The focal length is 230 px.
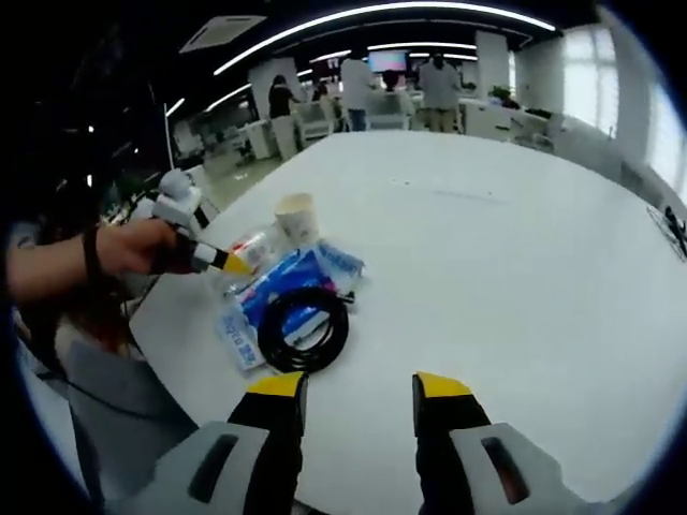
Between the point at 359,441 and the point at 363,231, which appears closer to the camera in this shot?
the point at 359,441

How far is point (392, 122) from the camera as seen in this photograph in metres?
2.233

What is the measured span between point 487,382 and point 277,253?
1.244ft

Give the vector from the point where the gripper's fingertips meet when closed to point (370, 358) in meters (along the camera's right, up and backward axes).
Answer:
(0.007, -0.047, -0.112)

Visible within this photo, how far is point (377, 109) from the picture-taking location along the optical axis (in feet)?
7.176

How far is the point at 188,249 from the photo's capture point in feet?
0.824

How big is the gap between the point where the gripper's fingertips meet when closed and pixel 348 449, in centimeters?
13.2

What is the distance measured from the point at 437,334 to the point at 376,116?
274.4 cm

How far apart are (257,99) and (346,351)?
5328mm

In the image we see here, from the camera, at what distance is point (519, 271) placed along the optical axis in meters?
0.281

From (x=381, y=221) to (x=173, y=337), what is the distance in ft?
1.459

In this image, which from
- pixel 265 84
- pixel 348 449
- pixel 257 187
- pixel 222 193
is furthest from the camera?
pixel 265 84

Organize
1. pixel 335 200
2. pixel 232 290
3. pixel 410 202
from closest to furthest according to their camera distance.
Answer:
pixel 232 290
pixel 410 202
pixel 335 200

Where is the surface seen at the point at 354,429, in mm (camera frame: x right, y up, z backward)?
(0, -163, -186)

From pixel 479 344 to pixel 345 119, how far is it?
325.2 centimetres

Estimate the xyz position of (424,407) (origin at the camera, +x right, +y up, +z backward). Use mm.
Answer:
(27, -54, -74)

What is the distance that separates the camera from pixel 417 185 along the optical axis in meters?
0.496

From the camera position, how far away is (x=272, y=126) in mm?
2922

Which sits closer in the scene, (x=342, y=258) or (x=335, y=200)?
(x=342, y=258)

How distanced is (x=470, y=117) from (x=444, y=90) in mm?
599

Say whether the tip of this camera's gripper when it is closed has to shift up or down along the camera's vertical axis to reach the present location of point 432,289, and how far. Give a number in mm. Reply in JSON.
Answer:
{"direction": "up", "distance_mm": 26}

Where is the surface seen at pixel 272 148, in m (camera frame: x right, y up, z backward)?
(-1.471, 2.122, -3.460)

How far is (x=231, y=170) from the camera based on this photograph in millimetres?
3638

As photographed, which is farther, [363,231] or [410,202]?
[410,202]

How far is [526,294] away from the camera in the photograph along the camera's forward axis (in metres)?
0.252

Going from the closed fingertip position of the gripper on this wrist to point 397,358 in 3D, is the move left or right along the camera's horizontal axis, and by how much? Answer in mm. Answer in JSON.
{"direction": "right", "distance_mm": 36}

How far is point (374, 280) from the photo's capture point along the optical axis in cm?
31.8
